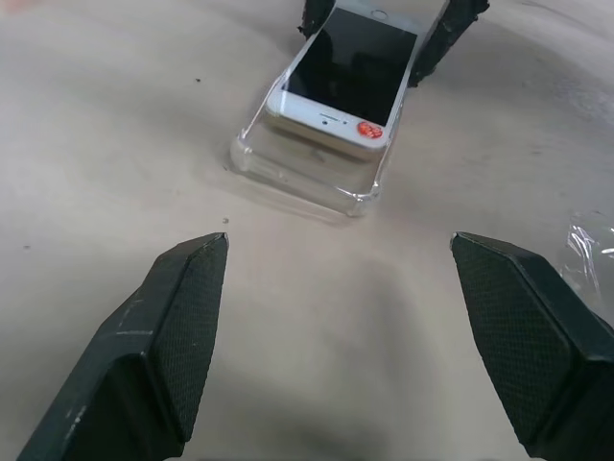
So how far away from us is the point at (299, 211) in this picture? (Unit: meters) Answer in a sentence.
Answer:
I'd say 0.140 meters.
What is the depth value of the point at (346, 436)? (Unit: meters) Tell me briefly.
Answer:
Approximately 0.096 meters.
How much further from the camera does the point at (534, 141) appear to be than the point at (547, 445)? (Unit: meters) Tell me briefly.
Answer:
0.127 meters behind.
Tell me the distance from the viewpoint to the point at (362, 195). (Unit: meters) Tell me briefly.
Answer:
0.140 meters, roughly.
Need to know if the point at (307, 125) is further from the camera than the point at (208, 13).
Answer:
No
